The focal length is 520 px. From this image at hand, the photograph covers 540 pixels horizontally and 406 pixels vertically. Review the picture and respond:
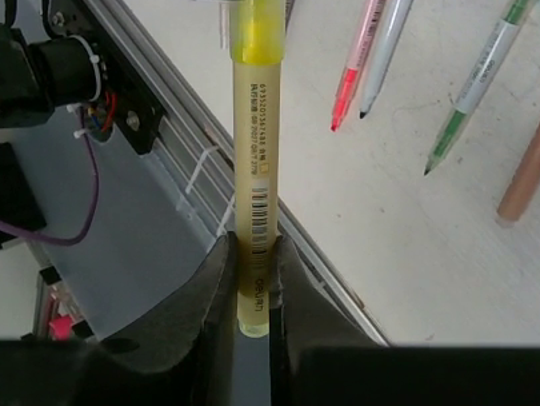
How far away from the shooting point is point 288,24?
333 millimetres

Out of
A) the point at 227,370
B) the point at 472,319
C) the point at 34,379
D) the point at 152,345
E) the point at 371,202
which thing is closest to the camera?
the point at 34,379

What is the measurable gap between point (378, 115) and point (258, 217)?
19.4 cm

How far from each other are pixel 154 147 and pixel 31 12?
259 millimetres

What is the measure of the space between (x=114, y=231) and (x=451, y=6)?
20.03 inches

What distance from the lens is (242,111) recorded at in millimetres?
120

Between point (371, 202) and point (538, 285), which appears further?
point (371, 202)

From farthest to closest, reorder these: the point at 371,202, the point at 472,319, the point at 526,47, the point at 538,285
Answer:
the point at 371,202, the point at 472,319, the point at 538,285, the point at 526,47

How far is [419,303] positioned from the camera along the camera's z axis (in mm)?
334

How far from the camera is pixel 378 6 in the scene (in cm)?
27.5

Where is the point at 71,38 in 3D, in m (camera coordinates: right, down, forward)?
(-0.189, -0.157, 0.494)

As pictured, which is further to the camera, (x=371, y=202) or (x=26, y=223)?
(x=26, y=223)

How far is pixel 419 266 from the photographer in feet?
1.061

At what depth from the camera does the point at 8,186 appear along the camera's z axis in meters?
0.815

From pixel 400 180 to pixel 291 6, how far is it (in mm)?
128

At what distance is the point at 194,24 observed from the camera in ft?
1.320

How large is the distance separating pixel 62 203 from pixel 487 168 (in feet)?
2.109

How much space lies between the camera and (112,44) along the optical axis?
493 millimetres

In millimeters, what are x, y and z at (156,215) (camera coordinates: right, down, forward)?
(-120, 13, 555)

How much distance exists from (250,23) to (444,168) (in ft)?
0.674

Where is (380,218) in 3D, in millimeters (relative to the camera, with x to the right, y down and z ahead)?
(71, 10, 333)

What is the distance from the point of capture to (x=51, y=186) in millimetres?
767

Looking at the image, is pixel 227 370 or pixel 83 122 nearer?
pixel 227 370
